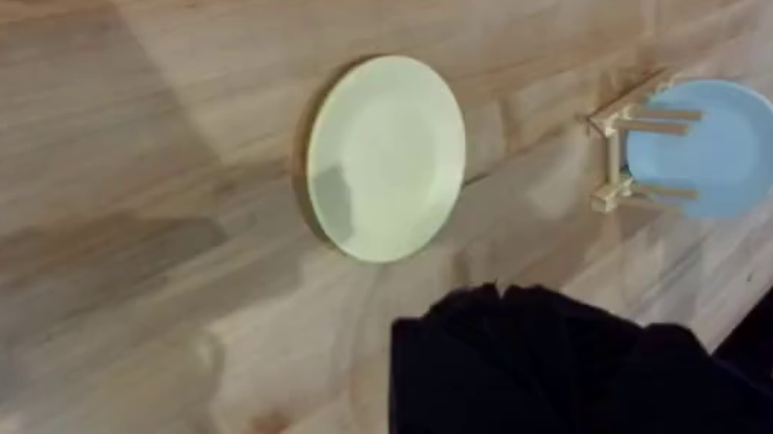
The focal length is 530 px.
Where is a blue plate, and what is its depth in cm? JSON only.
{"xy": [726, 162], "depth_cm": 41.6}
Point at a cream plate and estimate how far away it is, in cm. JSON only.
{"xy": [385, 173], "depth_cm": 31.0}
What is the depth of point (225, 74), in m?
0.24
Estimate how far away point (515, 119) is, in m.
0.37
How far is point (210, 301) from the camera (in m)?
0.26
